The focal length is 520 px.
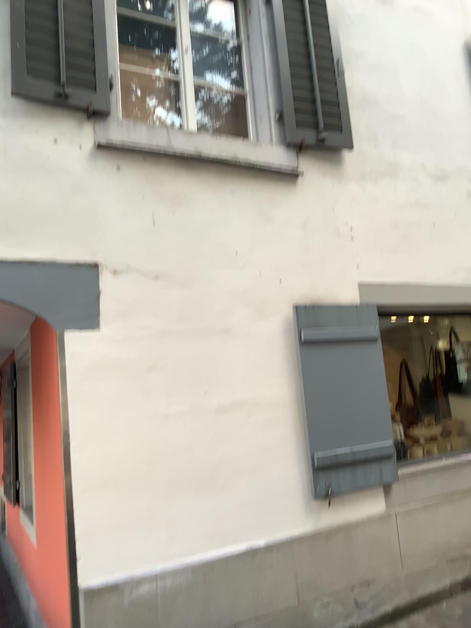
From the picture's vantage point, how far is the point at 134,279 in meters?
3.02

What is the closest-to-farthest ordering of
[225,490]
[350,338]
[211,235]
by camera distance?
[225,490], [211,235], [350,338]

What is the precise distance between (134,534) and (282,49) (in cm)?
330

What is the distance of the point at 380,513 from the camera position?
3.46 meters

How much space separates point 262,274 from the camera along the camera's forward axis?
339 centimetres

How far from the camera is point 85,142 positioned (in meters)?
3.00

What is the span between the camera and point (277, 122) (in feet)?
12.1

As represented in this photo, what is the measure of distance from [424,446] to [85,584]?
3.06m

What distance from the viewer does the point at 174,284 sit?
10.2ft

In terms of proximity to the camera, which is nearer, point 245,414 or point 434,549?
point 245,414

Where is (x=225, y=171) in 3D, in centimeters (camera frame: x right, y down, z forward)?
(-7, -92, 341)

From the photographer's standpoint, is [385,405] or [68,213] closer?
[68,213]

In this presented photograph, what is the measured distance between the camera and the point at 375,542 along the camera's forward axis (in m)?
3.40

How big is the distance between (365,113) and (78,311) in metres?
2.76

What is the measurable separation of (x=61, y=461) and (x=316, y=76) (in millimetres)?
3136

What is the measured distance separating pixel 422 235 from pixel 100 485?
2994mm

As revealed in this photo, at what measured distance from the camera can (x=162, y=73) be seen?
3648mm

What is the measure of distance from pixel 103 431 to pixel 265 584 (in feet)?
4.20

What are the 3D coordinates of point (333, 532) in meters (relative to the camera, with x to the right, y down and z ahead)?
(0.61, 1.37, 3.27)

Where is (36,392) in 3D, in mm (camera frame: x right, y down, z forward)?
(-1103, 444, 2895)

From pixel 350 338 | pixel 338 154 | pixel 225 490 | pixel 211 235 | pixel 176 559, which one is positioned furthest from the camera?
pixel 338 154

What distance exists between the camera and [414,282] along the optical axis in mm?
3939

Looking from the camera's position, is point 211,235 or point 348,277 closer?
point 211,235
